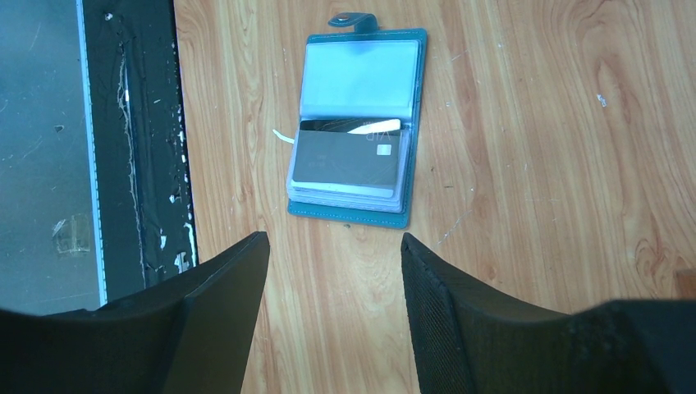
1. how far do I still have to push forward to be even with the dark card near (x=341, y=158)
Depth-wise, along the approach, the dark card near (x=341, y=158) lies in front of the fingers by 4.9 in.
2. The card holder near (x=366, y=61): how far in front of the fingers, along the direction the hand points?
Along where the gripper points, the separation between its tips and the card holder near (x=366, y=61) is 7.3 in.
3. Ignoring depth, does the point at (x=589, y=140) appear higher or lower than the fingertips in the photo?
In the photo, the point at (x=589, y=140) appears higher than the fingertips.
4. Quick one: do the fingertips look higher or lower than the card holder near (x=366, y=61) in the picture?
The fingertips are lower in the picture.
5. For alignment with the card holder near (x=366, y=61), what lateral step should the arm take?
Laterally, the card holder near (x=366, y=61) lies away from the gripper tips by 0.9 in right.
